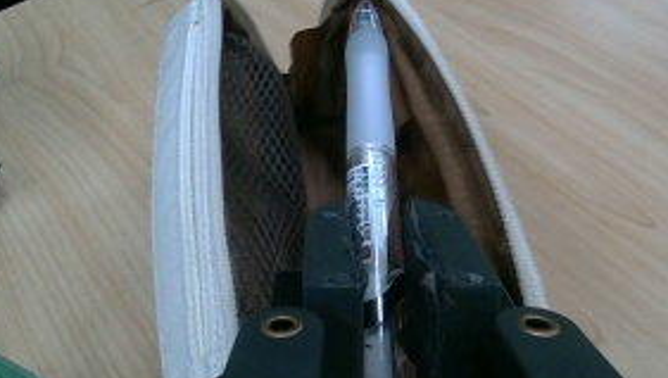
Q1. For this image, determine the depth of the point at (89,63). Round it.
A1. 34 cm.

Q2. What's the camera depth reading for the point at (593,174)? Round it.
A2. 25 cm.

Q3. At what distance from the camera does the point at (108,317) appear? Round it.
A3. 23 cm.

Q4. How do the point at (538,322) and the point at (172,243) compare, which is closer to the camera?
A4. The point at (538,322).

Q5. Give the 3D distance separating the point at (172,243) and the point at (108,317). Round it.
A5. 13 cm.

